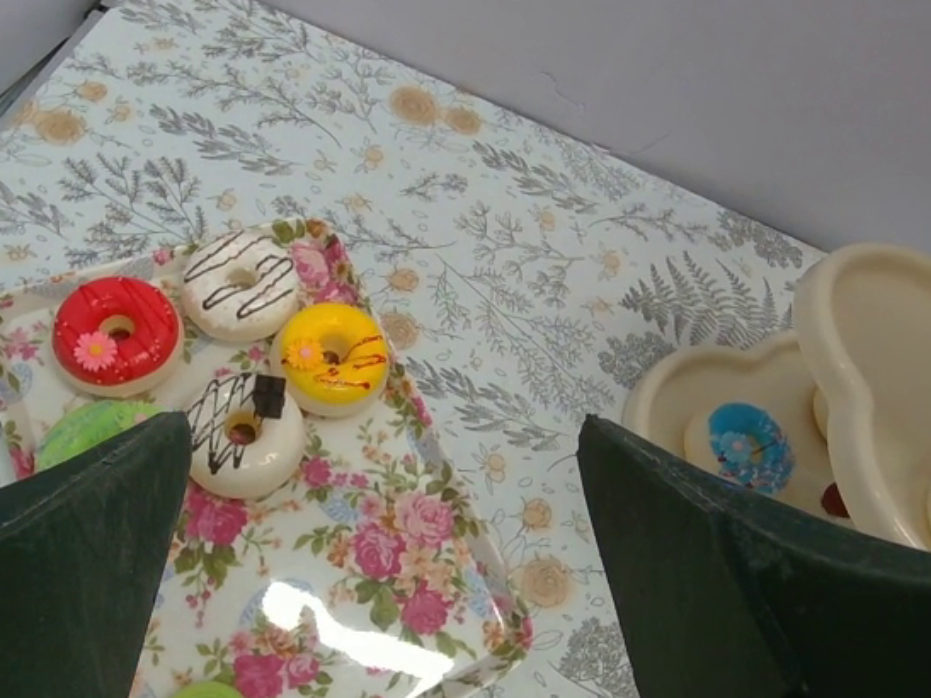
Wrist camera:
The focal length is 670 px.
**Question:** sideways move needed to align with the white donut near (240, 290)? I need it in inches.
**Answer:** 3.4 in to the left.

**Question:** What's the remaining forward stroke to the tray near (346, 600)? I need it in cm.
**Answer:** Roughly 4.2 cm.

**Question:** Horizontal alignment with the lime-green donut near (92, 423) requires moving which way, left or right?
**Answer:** Left.

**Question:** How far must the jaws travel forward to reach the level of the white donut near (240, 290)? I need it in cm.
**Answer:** Roughly 18.8 cm.

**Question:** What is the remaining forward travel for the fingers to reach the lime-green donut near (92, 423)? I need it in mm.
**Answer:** Roughly 100 mm.

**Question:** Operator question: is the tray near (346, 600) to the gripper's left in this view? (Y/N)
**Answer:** Y.

